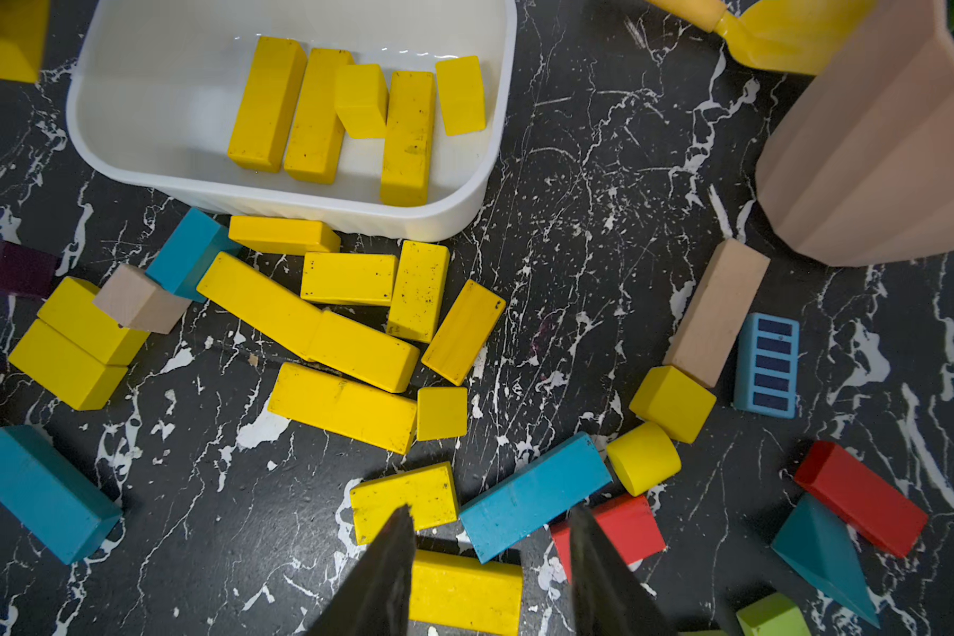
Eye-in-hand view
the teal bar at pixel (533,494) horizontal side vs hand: right
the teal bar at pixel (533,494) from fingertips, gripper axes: 22 mm to the right, 91 mm down, 84 mm forward
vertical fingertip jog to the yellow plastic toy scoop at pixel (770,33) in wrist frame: 148 mm up
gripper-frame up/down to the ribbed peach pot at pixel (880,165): 75 mm up
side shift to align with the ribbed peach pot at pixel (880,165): 178 mm to the right
